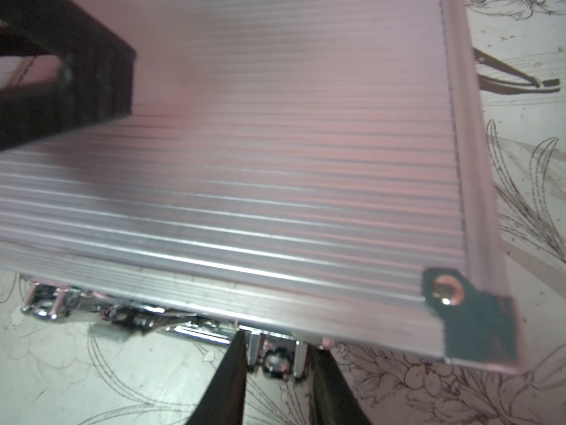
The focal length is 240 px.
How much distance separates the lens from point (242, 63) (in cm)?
10.0

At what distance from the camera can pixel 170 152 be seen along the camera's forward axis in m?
0.087

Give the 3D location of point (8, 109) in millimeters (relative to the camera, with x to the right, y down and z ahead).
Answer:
(-52, -18, 43)

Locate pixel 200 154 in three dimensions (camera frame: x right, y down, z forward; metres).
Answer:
(-0.030, -0.020, 0.086)

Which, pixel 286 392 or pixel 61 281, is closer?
pixel 61 281

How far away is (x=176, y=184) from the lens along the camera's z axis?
0.082m

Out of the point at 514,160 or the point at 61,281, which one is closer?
the point at 61,281

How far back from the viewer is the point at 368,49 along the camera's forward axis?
0.095 meters

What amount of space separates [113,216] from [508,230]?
0.589 feet

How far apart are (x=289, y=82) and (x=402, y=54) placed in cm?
4.4

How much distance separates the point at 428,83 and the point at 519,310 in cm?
10.6

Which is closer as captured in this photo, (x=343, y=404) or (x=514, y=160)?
(x=343, y=404)

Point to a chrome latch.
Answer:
[278, 362]

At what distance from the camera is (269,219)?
0.075 m

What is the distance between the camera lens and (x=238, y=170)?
8.2 centimetres

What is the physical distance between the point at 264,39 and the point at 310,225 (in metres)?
0.083

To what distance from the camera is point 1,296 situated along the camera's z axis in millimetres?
152

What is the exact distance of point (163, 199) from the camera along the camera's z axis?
8.0 centimetres
